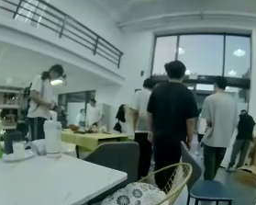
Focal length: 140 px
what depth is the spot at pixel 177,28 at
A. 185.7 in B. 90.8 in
A.
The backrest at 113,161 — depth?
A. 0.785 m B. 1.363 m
A.
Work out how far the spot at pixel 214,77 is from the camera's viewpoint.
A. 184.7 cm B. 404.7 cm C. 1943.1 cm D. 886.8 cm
B.
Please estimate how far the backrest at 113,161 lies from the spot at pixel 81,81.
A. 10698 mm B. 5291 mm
B.
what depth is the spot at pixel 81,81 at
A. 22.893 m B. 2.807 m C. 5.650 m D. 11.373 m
C.
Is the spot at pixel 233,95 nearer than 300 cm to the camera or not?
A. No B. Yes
A.
